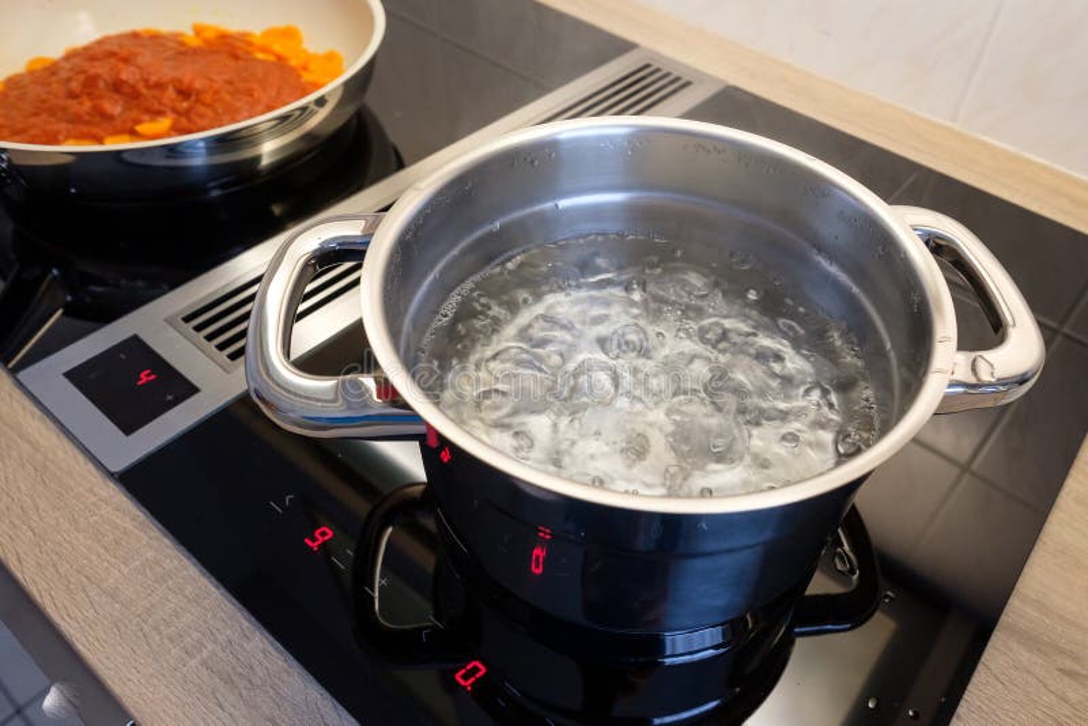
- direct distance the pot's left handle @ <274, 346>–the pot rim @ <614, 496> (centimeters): 13.9
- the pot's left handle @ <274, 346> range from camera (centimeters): 44.1
